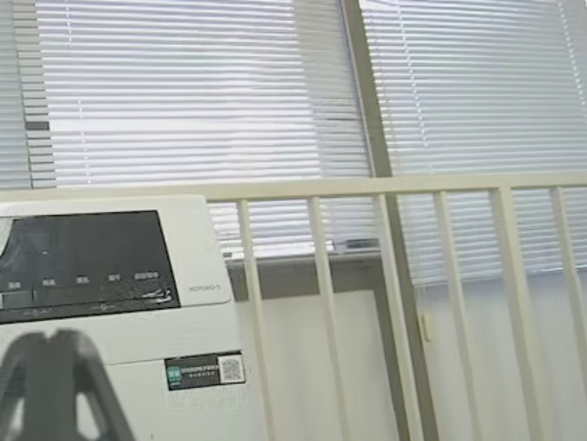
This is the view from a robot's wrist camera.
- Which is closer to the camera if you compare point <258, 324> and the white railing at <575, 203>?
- Point <258, 324>.
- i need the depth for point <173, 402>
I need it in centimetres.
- 49.0 centimetres.
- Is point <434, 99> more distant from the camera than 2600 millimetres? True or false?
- False.
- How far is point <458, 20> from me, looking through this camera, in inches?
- 82.0 inches.
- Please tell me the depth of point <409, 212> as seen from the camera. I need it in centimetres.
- 172.4 centimetres.
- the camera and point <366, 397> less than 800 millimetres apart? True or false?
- False.
